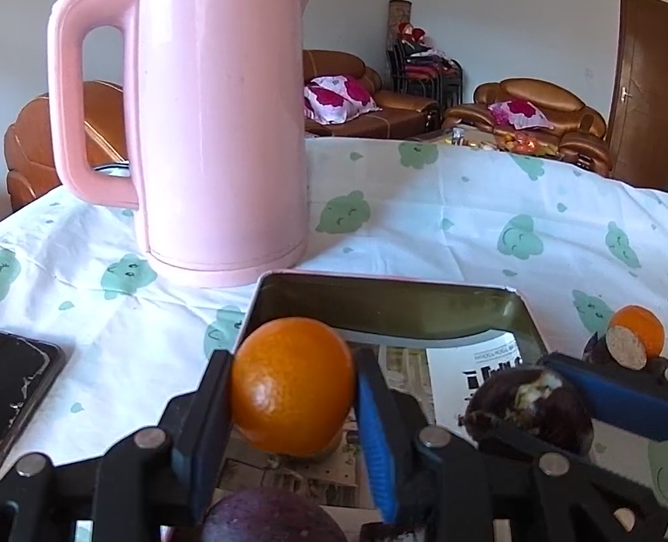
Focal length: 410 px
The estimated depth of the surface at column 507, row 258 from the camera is 0.346 m.
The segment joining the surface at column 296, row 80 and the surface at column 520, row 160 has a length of 0.281 m.
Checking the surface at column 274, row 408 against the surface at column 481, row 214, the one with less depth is the surface at column 274, row 408.
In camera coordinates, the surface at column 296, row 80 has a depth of 0.262 m.
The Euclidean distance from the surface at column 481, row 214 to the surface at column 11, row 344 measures 0.411 m.
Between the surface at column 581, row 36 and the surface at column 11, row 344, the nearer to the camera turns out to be the surface at column 11, row 344.
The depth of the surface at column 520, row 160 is 0.412 m.
